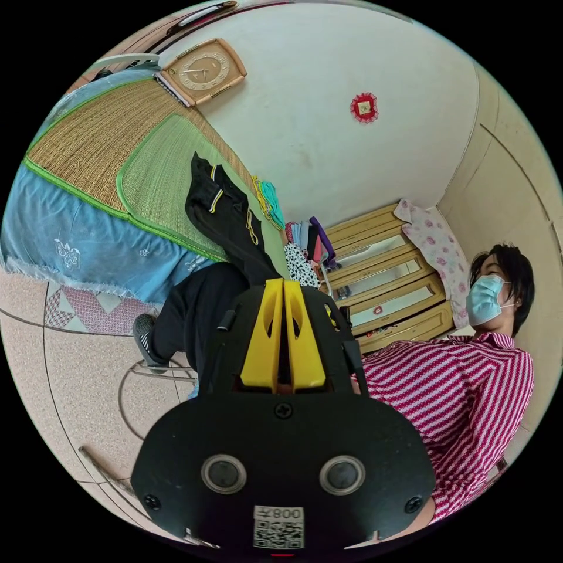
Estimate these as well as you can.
### Can you tell me whether the surface at <276, 183> or the surface at <322, 149> is closer to the camera?
The surface at <322, 149>, it seems.

### Which lies at a shorter distance from the camera: the surface at <224, 409> or the surface at <396, 238>?
Should be the surface at <224, 409>.

### Distance of the surface at <398, 261> from the lens?
Roughly 1.65 m.

### how far between the surface at <202, 223> and the surface at <396, 238>
~2.12 m

### How far back from the lens is the surface at <404, 267>?
I'd say 1.63 m.

